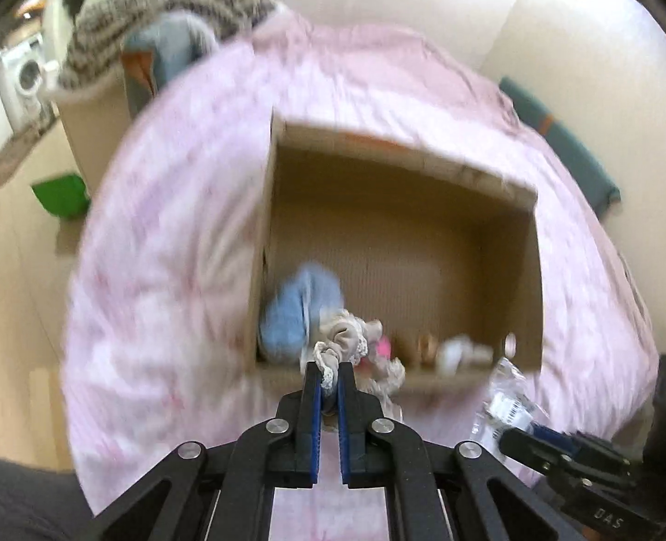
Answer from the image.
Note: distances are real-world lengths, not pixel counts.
What's the spatial distance between the spot at (197, 85) and the spot at (121, 448)? About 540 mm.
What's the spatial distance between the spot at (291, 479) and the spot at (537, 285)? About 319 mm.
What's the spatial distance between the spot at (218, 187) and the spot at (95, 294)? About 212 mm.
How far into the scene is the spot at (121, 448), counting from the camera? About 164 mm.
Give me the depth of the spot at (218, 187). About 354 mm.
How far away from the viewer does the spot at (537, 285) sit? About 263 mm.
distance from camera to the spot at (95, 294)? About 242 mm.
Taking 900 mm as the threshold, is the spot at (197, 85) beyond it from the camera? No.
